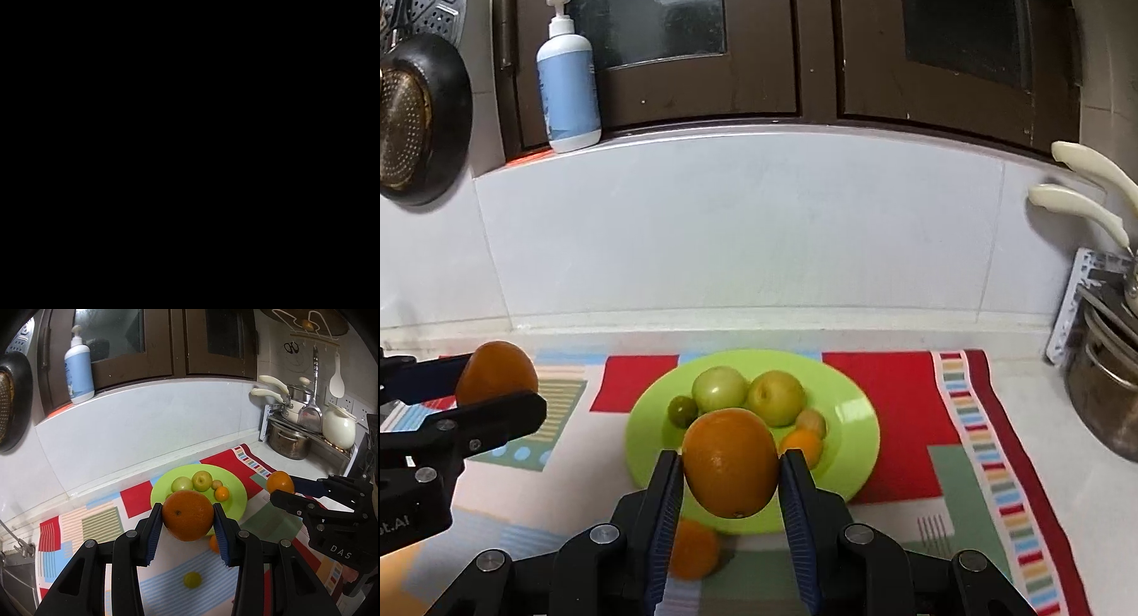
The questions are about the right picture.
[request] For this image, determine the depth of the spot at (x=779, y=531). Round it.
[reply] ~24 cm
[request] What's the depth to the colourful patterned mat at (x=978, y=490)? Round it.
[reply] ~26 cm
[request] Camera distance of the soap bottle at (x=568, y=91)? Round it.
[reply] ~32 cm
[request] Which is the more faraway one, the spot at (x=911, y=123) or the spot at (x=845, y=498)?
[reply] the spot at (x=911, y=123)
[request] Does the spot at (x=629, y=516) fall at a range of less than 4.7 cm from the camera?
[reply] no
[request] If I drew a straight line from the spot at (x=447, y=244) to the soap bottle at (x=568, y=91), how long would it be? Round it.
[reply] ~25 cm
